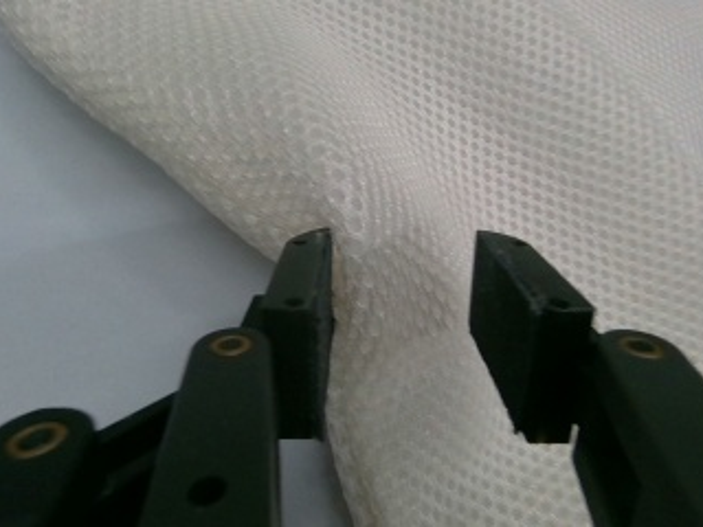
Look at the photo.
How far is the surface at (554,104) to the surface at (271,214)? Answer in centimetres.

11.4 cm.

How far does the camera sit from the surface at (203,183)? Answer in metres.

0.116 m.

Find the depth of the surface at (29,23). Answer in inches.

4.6 in.

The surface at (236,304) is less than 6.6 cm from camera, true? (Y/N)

N.

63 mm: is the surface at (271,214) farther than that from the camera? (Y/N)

Y.

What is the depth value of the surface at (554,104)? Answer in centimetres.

16.7 cm.

